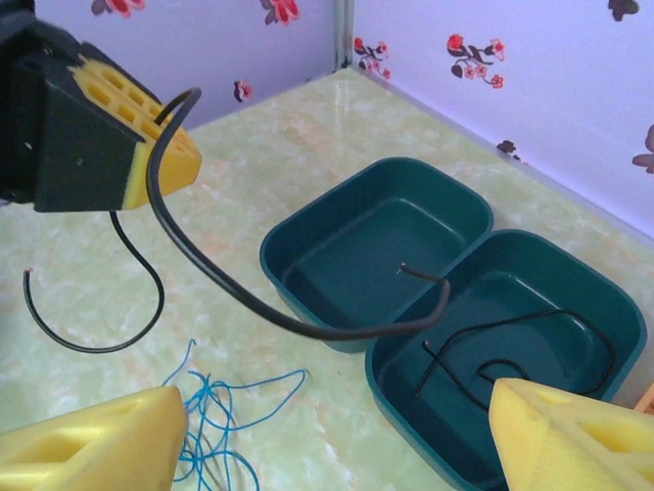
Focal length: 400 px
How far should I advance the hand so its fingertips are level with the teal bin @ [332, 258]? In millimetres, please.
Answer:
359 mm
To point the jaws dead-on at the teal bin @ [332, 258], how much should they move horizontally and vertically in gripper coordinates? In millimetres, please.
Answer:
right by 1 mm, down by 141 mm
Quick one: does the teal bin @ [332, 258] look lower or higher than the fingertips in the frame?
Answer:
higher
